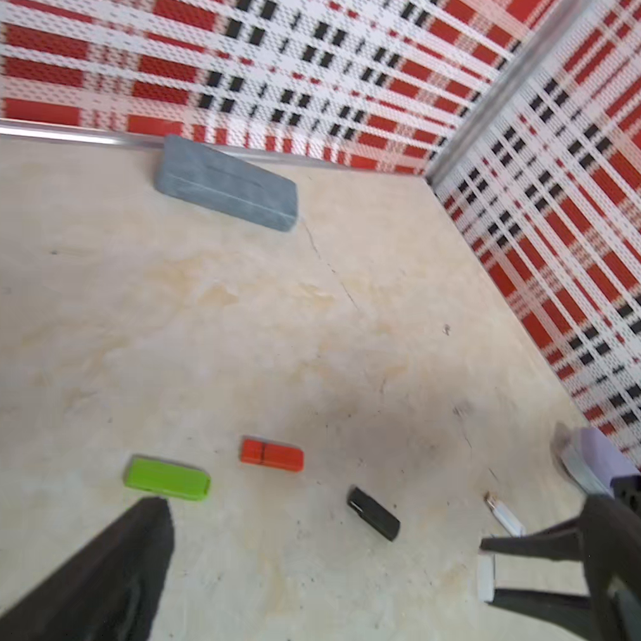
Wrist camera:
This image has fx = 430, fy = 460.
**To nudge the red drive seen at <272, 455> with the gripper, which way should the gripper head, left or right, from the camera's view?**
left

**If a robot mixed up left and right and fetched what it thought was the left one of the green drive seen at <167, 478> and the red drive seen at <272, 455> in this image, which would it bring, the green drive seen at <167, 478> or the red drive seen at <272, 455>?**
the red drive

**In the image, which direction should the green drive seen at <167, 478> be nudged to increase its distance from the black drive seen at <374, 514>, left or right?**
left

